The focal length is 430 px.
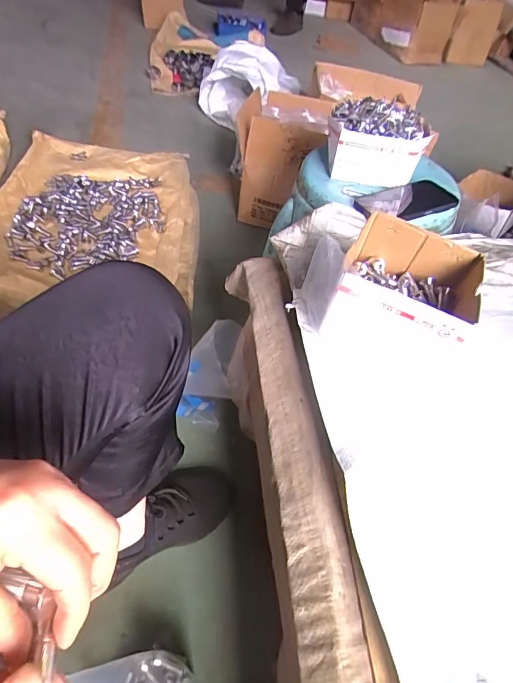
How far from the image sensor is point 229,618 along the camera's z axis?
57.5cm

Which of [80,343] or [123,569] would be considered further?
[123,569]

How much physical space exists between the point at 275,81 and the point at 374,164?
3.255ft

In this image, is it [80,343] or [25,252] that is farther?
[25,252]

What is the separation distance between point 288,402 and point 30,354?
0.242 m

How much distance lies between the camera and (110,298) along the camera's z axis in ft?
1.158

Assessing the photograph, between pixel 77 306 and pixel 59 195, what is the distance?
0.989m

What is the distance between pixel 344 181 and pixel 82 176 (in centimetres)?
85.8

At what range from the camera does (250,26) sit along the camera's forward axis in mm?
2188

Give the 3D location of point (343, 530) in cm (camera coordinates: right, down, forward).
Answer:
(7.3, 15.9, 35.8)

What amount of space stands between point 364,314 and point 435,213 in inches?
13.71

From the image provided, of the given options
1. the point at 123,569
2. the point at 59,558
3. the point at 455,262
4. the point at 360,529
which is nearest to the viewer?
the point at 59,558

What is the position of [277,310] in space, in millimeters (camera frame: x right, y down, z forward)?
(26, -38, 523)

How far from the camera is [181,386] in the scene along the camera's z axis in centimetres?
41.3

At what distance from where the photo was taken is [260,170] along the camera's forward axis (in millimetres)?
1073

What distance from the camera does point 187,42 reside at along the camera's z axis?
2213mm

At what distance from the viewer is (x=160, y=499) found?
1.914ft

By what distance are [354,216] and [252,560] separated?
51.9cm

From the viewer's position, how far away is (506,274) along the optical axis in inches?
22.74

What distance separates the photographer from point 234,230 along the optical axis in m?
1.168

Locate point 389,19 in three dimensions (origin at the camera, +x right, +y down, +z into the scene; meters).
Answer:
(0.625, -1.507, 1.999)

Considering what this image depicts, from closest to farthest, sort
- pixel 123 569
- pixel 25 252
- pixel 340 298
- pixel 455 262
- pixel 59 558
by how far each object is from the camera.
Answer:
pixel 59 558, pixel 340 298, pixel 455 262, pixel 123 569, pixel 25 252

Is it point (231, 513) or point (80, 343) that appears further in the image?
point (231, 513)
